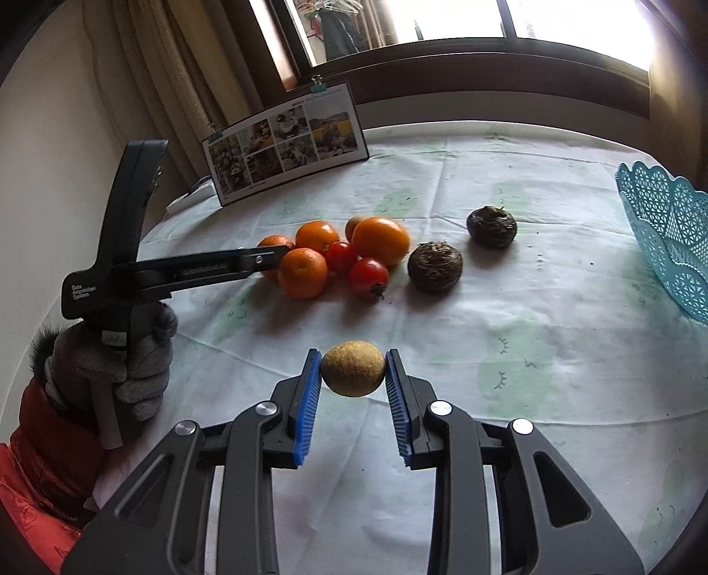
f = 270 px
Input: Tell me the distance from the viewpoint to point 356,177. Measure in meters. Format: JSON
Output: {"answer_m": 0.361}
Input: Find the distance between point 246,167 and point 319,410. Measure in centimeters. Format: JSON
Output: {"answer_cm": 44.4}
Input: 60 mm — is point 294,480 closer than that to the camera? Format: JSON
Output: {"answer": false}
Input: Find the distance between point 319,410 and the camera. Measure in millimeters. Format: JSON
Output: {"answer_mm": 145}
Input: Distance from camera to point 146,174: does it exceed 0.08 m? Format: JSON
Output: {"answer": true}
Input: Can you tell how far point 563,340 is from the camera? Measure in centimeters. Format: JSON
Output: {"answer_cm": 12.3}
